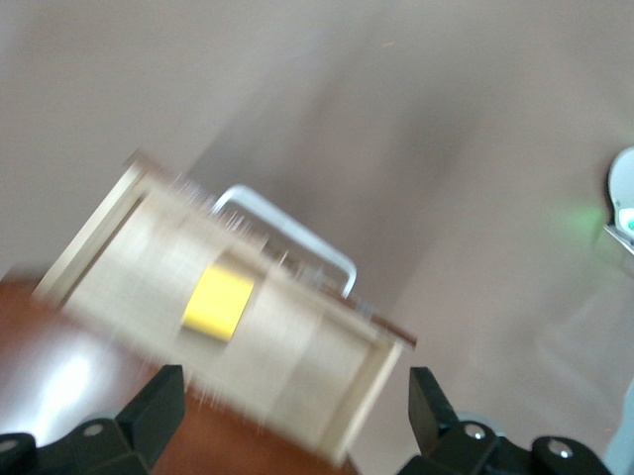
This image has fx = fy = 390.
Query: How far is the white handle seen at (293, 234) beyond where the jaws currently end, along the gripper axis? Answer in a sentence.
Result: Moving straight along its axis, the tool tip reaches the level of the white handle seen at (293, 234) after 394 mm.
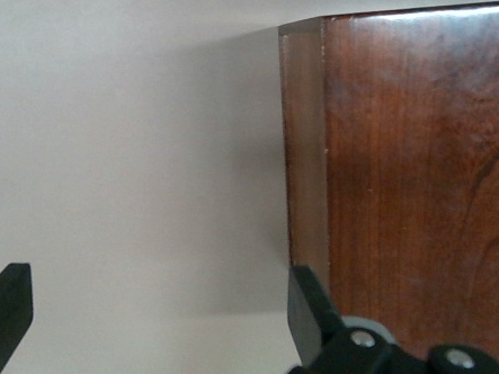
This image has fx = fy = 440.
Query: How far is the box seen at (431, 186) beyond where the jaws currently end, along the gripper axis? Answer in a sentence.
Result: Moving straight along its axis, the tool tip reaches the level of the box seen at (431, 186) after 213 mm.
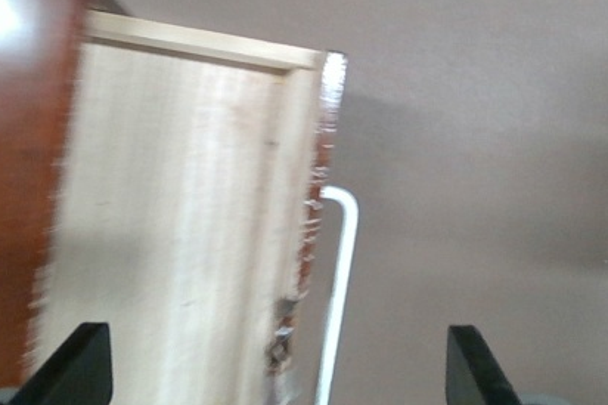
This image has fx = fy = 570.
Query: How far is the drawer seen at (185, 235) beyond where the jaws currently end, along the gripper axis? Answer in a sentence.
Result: Moving straight along its axis, the tool tip reaches the level of the drawer seen at (185, 235) after 195 mm.
